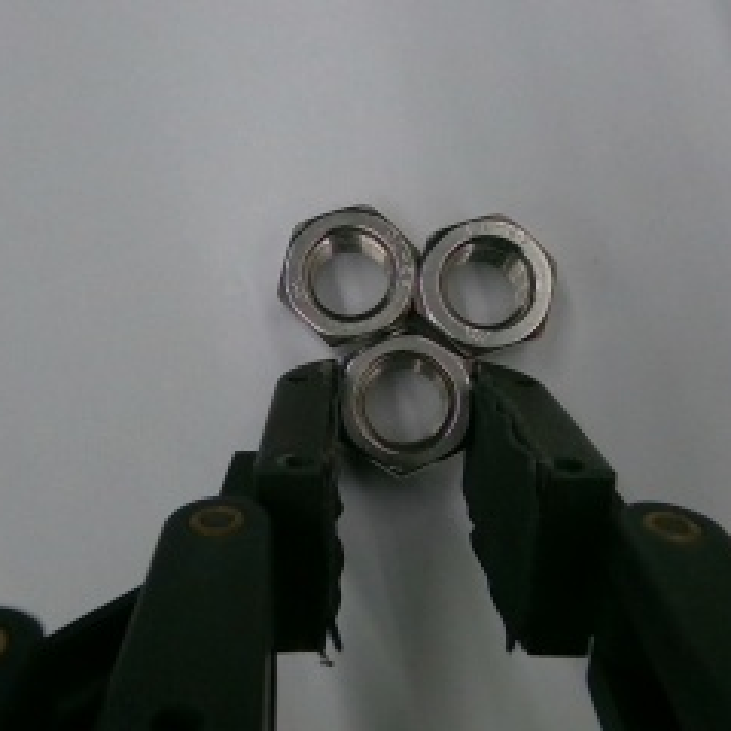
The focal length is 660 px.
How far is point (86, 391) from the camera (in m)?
0.12
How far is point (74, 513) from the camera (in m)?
0.12
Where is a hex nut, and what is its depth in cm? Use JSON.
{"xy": [406, 351], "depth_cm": 9.0}
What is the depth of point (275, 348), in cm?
11.8
